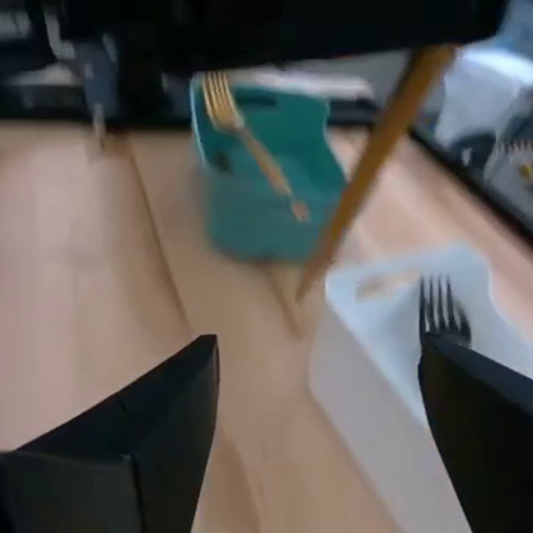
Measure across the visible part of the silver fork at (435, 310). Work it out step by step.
Actual size ≈ 3.0 cm
Endpoints: (419, 310), (464, 310)
Apparent size = 464 − 419 = 45 px
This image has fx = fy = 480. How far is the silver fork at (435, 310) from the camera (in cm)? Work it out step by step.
Depth = focal length × actual size / apparent size = 480 × 3.0 / 45 = 32.0 cm
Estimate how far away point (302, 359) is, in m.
0.340
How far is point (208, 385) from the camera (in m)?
0.091
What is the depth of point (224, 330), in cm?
34.3
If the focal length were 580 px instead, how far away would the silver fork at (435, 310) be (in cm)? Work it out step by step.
Depth = focal length × actual size / apparent size = 580 × 3.0 / 45 = 38.7 cm
